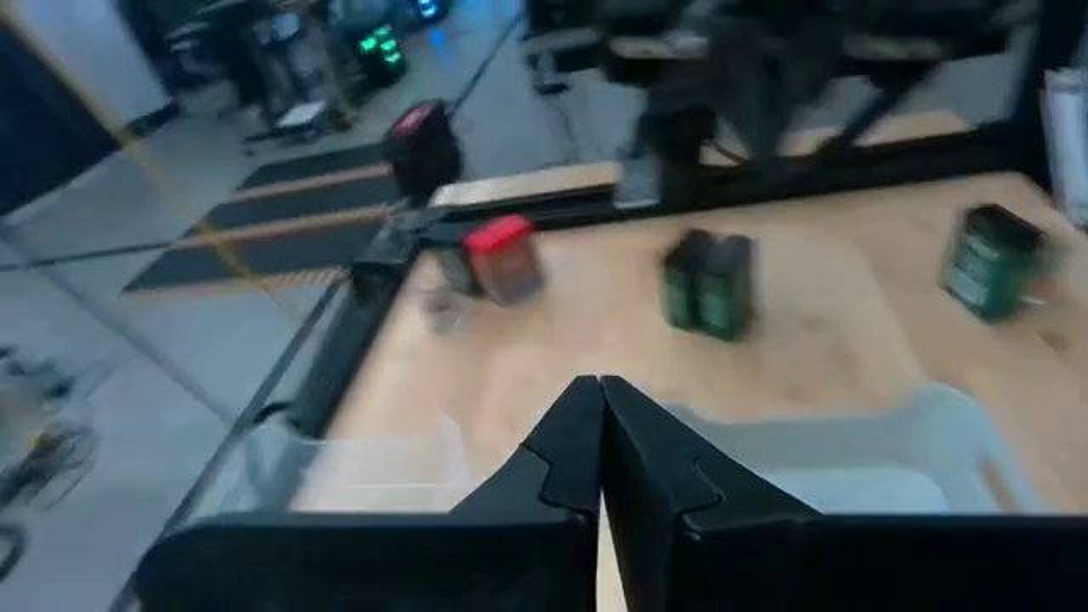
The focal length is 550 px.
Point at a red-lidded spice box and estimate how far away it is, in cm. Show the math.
Pixel: (500, 245)
Endpoints: (494, 222), (520, 299)
Size in the image = sqrt((520 - 494)^2 + (299 - 222)^2) = 81 px
Real size: about 9.1 cm
Distance from the camera = focal length * real size / size in the image = 550 * 9.1 / 81 = 61.8 cm
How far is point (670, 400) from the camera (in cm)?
47.4
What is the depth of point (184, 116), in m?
5.088
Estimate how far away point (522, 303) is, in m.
0.626
